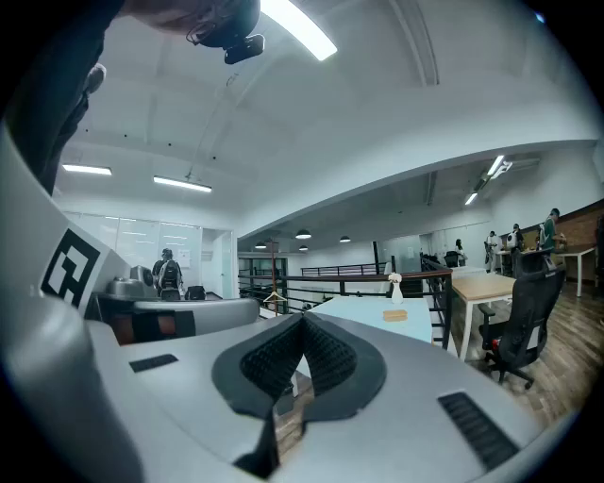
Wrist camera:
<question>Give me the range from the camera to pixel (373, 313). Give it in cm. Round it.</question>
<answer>101</answer>
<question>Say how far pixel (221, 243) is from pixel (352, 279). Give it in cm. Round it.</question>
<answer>466</answer>
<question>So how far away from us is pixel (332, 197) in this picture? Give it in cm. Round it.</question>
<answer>205</answer>
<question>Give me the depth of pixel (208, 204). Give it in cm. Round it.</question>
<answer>354</answer>
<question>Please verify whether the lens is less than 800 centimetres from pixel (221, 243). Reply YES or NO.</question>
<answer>YES</answer>
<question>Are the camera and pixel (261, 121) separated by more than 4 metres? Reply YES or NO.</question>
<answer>NO</answer>
